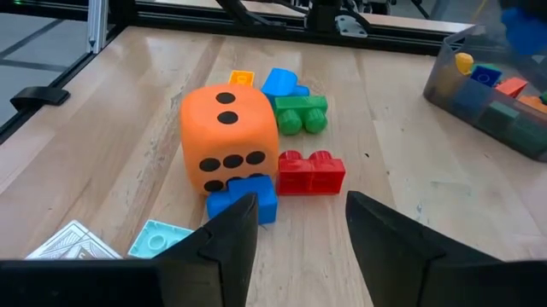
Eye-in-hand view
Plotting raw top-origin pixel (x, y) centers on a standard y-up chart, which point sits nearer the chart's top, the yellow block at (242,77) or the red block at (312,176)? The red block.
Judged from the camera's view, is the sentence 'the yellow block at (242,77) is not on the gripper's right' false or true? True.
